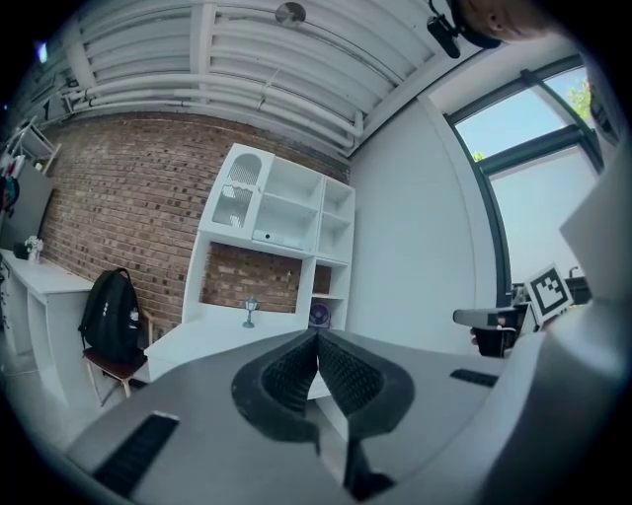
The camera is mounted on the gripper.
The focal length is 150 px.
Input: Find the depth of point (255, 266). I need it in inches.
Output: The depth is 44.3 in.
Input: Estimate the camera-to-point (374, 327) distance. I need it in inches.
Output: Approximately 39.4 in.
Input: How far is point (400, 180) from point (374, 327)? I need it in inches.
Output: roughly 46.7 in
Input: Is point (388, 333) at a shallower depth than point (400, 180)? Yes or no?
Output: Yes.
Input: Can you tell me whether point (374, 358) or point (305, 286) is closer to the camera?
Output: The closer one is point (374, 358).
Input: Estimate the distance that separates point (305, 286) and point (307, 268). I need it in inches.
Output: That's roughly 5.0 in.
